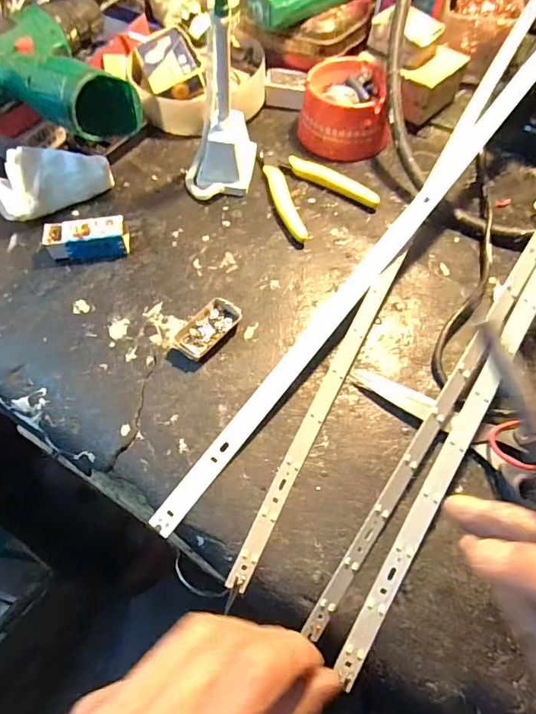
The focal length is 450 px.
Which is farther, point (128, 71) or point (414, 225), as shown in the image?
point (128, 71)

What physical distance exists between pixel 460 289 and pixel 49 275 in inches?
12.62

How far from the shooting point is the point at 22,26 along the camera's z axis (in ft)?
1.222

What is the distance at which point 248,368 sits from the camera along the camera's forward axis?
1.024 ft

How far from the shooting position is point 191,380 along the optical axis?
1.000 feet

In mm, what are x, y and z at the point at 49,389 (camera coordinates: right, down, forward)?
(-150, 23, 305)

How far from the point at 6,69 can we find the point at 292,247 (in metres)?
0.254

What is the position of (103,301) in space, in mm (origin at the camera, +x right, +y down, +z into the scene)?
(-124, -41, 338)

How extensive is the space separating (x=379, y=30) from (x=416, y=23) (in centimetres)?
3.3

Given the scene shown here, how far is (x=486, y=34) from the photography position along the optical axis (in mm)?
443

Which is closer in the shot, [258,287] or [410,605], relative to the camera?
[410,605]

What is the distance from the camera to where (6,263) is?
358 mm

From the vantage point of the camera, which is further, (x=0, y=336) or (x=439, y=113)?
(x=439, y=113)

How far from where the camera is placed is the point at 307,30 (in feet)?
1.440

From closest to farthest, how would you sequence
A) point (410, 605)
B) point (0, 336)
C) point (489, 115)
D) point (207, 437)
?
point (410, 605) < point (207, 437) < point (0, 336) < point (489, 115)

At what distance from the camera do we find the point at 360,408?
300mm

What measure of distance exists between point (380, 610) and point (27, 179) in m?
0.401

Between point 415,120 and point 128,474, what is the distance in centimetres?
40.8

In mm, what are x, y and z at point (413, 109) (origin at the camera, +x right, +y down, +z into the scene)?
(136, -231, 431)

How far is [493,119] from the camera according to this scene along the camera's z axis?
36.6 cm

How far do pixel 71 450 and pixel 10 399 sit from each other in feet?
0.198

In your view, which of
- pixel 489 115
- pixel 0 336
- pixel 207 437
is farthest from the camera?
pixel 489 115

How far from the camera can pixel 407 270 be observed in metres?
0.360
